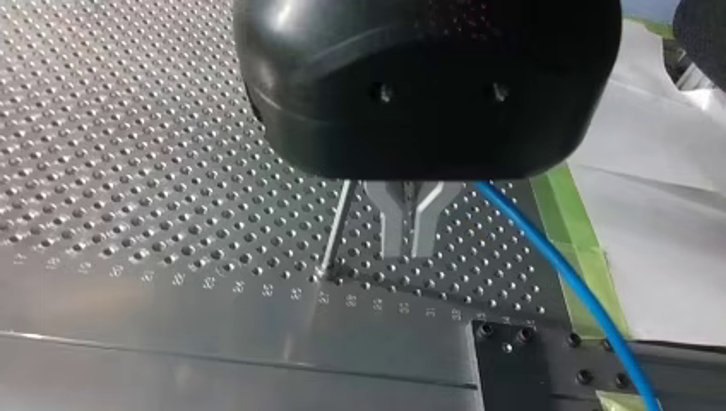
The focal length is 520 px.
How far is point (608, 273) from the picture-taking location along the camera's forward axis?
45.1cm

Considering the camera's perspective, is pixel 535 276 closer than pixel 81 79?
Yes

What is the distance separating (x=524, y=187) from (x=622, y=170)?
0.139 m

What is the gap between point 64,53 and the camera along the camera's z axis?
484 millimetres

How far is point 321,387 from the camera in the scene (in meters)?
0.326

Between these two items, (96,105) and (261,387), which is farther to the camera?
(96,105)

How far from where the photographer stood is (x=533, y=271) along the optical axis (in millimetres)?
434

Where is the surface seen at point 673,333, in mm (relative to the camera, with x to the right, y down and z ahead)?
(247, 90, 424)

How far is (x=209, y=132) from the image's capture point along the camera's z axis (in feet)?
1.507

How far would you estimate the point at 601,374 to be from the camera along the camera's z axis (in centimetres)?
38.1

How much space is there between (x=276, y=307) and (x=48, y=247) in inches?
6.16

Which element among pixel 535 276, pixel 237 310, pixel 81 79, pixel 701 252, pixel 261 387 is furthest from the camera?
pixel 701 252

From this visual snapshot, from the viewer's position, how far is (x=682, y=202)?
0.554 m

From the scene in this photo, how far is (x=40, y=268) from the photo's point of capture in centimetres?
33.7

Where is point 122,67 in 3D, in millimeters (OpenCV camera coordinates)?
(-231, -145, 491)

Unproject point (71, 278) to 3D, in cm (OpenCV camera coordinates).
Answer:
(-19.3, 3.7, 33.8)

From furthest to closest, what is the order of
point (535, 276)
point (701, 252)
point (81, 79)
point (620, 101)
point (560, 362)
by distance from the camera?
point (620, 101) > point (701, 252) > point (81, 79) > point (535, 276) > point (560, 362)

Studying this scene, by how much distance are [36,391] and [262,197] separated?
20.0cm

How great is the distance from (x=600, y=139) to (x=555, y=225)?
7.31 inches

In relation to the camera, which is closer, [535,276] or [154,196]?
[154,196]

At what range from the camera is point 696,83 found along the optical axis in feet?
2.634

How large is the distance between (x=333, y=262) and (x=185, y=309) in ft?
0.344

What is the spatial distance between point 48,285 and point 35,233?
47 millimetres
